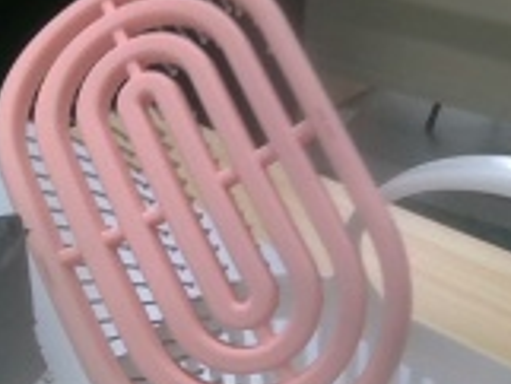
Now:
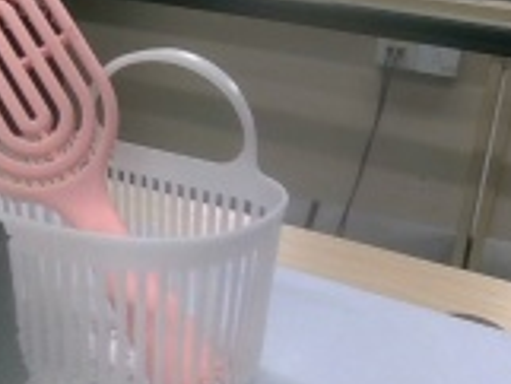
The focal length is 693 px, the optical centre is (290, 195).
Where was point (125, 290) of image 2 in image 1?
out of view
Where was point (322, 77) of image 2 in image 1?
out of view
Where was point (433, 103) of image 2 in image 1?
out of view
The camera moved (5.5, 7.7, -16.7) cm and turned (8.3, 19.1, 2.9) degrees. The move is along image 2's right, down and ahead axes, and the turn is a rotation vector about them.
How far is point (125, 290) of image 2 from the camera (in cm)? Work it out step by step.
In image 1: out of view, so can't triangulate
Estimated depth ≈ 24.3 cm
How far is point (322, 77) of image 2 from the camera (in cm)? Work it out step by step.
In image 1: out of view, so can't triangulate
Estimated depth ≈ 153.2 cm
